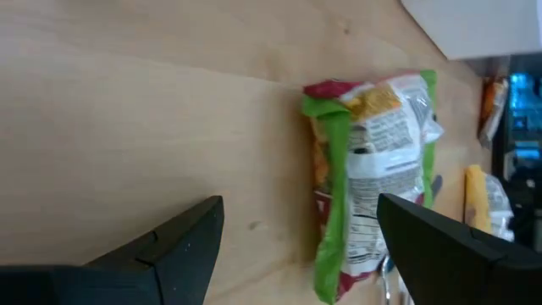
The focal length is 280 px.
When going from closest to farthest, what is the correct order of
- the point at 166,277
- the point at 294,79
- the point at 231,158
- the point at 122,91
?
the point at 166,277 < the point at 122,91 < the point at 231,158 < the point at 294,79

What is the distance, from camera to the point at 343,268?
0.435 ft

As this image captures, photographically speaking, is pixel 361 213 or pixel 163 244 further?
pixel 361 213

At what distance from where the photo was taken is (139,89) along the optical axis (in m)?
0.088

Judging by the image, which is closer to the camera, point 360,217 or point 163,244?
point 163,244

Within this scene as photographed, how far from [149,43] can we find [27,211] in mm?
59

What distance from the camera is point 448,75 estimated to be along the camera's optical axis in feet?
1.093

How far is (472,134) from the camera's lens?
0.438 m

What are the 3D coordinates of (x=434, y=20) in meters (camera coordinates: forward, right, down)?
(0.242, 0.143, -0.120)

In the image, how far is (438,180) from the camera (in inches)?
12.33

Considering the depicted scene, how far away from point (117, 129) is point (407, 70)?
241 mm

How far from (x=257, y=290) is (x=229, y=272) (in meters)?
0.021

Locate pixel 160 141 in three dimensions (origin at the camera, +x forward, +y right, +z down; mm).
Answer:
(93, -38, -5)

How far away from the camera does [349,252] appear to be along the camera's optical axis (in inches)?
5.14

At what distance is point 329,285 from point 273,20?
12.7 cm

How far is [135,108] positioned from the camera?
0.285 ft

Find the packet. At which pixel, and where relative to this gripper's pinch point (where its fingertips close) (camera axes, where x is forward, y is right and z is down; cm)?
(372,169), offset (1.4, 3.4, -1.3)

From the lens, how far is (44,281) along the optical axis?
0.035 meters
